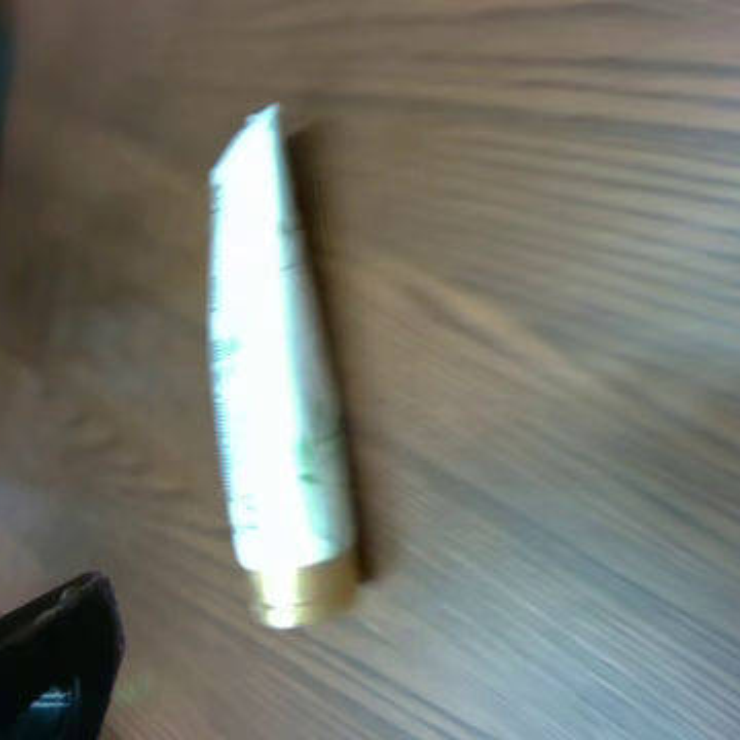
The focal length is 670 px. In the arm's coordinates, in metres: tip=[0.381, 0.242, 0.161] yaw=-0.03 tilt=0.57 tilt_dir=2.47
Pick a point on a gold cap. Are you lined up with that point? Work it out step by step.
Gold cap: at (305, 595)
Spot straight below the gripper: (650, 425)
Gap right in the picture ≈ -0.132 m
Gap up in the picture ≈ -0.078 m
Picture right, in the arm's axes = (cos(yaw), sin(yaw)) = (cos(-0.03), sin(-0.03)) = (1.000, -0.030)
Picture up, in the arm's axes = (-sin(yaw), cos(yaw)) = (0.030, 1.000)
Move = gap right × picture right + gap up × picture up = -0.132 × (1.000, -0.030) + (-0.078) × (0.030, 1.000) = (-0.134, -0.074) m
New position = tip + move = (0.381, 0.242) + (-0.134, -0.074) = (0.247, 0.168) m
Distance to move = √((-0.134)² + (-0.074)²) = 0.153 m
Lined up (within 0.02 m)? 0.153 ≥ 0.02, so no
